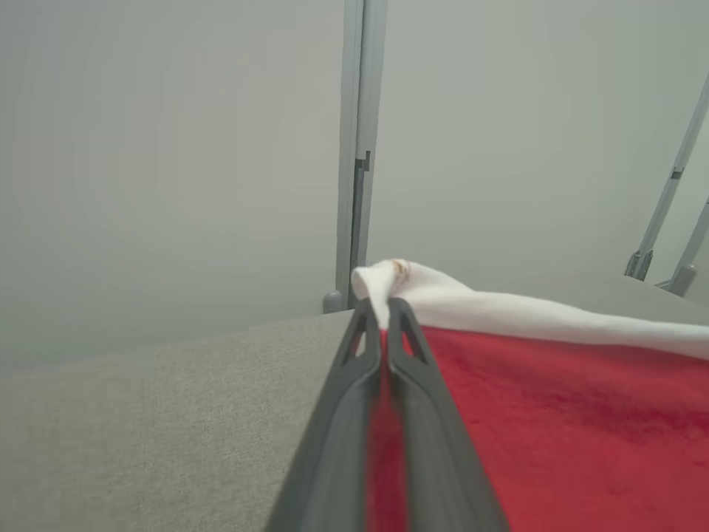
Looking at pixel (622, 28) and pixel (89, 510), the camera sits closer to pixel (89, 510).
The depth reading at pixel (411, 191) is 709 millimetres.
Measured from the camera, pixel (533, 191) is 826 millimetres away.
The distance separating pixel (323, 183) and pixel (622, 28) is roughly 753 millimetres.
